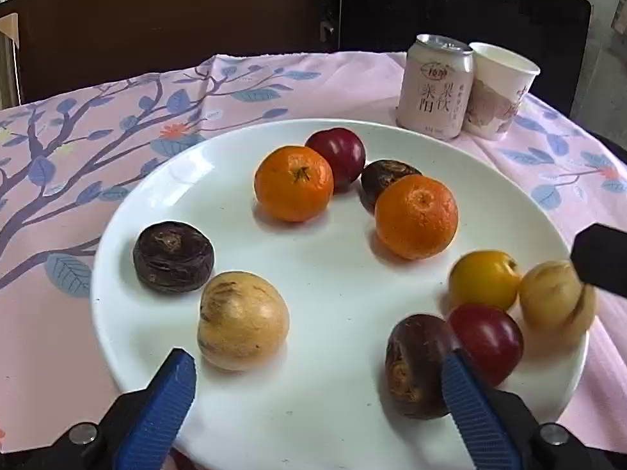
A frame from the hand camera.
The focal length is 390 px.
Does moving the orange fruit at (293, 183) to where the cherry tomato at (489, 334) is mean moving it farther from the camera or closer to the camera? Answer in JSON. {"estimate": "closer"}
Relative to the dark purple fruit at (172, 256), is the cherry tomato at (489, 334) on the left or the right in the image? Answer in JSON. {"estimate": "right"}
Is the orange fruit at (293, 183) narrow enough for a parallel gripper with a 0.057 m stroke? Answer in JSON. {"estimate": true}
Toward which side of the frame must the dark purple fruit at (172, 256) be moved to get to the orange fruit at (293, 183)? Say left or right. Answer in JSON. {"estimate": "right"}
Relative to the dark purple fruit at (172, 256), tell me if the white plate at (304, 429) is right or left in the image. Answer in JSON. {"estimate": "right"}
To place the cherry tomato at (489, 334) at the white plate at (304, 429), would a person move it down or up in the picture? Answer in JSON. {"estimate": "down"}
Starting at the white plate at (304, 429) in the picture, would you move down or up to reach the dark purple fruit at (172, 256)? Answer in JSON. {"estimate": "up"}
